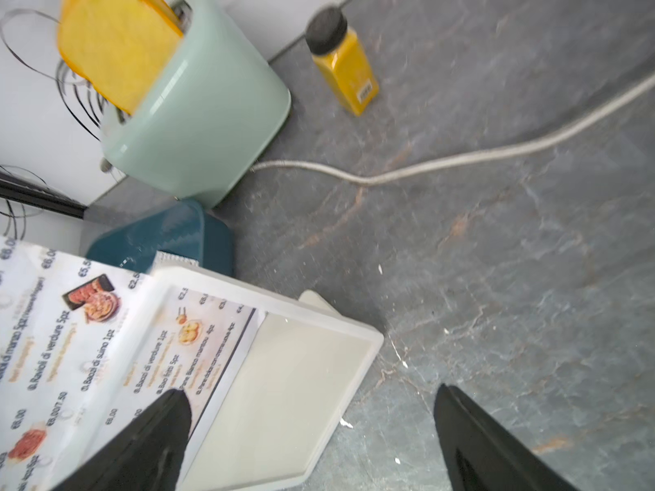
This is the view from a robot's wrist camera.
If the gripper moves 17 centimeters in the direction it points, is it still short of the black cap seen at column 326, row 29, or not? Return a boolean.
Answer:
true
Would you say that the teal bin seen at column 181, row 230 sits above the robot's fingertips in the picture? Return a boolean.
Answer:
true
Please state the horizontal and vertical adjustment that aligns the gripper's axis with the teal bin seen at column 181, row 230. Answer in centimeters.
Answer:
22.2 centimeters to the left, then 10.0 centimeters down
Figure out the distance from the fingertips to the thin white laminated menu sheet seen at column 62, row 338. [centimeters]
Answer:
around 12.6 centimeters
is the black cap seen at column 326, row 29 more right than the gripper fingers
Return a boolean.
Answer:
true
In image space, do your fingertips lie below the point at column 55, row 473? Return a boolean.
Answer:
false
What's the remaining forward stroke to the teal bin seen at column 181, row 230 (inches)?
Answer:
around 14.2 inches
